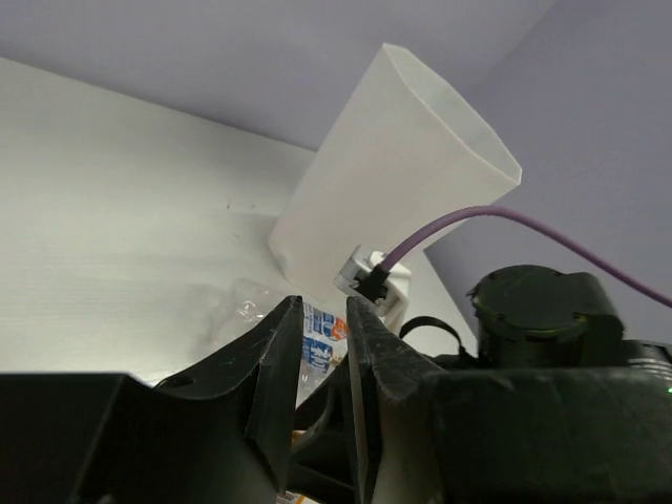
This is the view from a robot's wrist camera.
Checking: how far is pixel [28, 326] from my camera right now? 0.325 meters
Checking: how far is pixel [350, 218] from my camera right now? 0.472 meters
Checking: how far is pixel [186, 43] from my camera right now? 0.555 meters
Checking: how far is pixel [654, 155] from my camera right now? 0.641 meters
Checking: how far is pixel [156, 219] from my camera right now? 0.474 meters
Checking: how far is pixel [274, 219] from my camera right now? 0.615 meters
